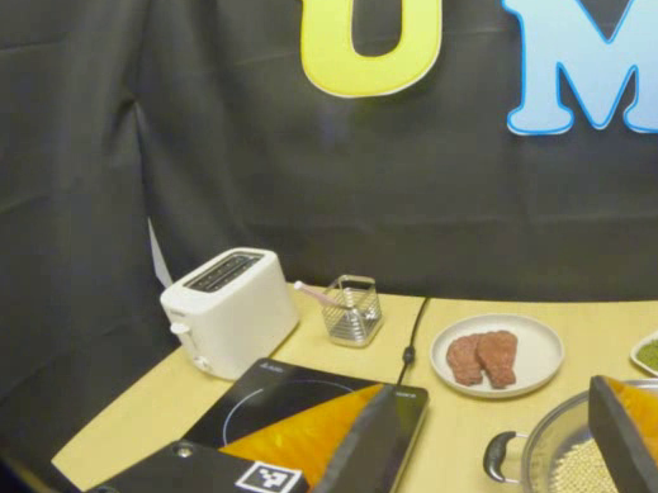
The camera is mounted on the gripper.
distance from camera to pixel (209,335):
64.1 centimetres.
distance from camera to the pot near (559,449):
36.4 centimetres.
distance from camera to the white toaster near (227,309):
65.6 centimetres.
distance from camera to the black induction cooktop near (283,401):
55.6 centimetres.
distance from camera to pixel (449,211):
79.1 centimetres.
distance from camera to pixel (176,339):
113.5 centimetres.
